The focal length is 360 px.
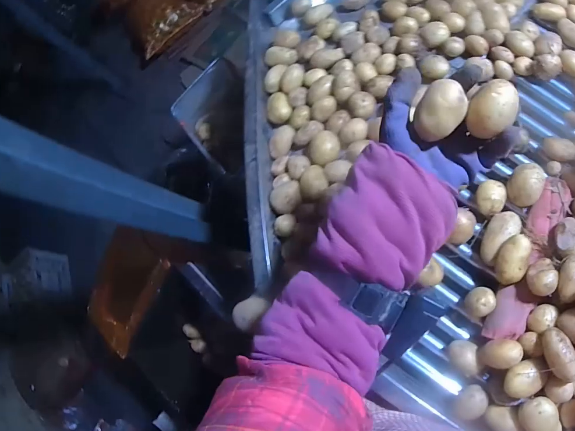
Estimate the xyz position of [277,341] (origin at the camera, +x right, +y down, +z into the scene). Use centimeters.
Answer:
(-1.2, 10.0, 27.9)

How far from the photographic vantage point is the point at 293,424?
194 millimetres

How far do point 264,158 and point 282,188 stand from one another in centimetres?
6.3

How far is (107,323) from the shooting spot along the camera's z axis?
0.947 m

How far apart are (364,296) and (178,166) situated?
1.373 metres

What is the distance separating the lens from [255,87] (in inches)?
22.46

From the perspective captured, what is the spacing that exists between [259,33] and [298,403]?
0.626 m

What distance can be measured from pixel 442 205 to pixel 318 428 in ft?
0.659

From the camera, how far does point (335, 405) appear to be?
0.755 feet

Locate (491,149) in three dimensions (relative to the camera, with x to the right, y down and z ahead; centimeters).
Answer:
(17.5, -6.1, 27.3)

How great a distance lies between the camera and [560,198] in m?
0.366

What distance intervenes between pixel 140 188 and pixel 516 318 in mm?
700

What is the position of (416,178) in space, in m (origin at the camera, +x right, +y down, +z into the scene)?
(0.104, -0.031, 0.276)

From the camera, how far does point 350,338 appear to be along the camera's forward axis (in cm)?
27.1

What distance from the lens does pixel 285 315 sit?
0.964ft

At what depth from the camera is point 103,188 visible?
638mm

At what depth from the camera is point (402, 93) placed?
28.2cm
